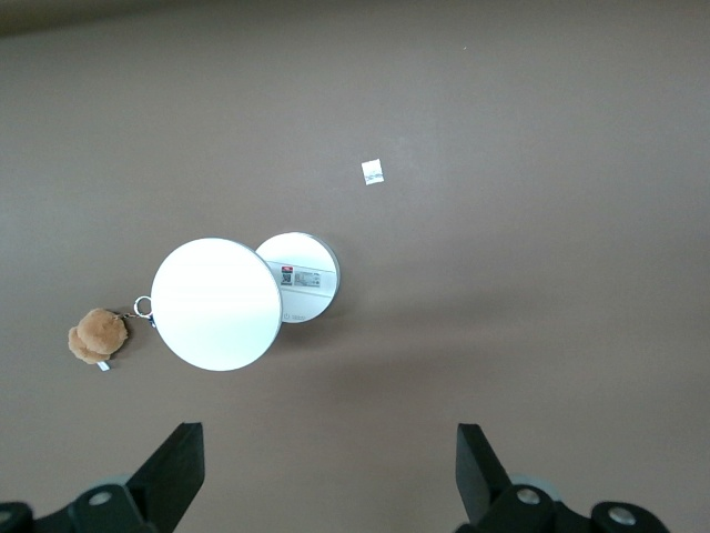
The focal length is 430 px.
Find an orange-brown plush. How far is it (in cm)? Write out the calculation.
Location: (100, 333)
Opposite edges: (76, 356), (118, 317)
Apparent size = √((118 - 76)² + (356 - 317)²) = 57 px
Physical size ≈ 7.8 cm
Depth = focal length · physical size / apparent size = 430 · 7.8 / 57 = 58.8 cm
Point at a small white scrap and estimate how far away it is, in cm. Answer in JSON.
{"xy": [371, 167], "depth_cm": 56.8}
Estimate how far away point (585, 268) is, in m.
0.565
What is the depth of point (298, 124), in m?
0.567
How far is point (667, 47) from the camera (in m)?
0.528
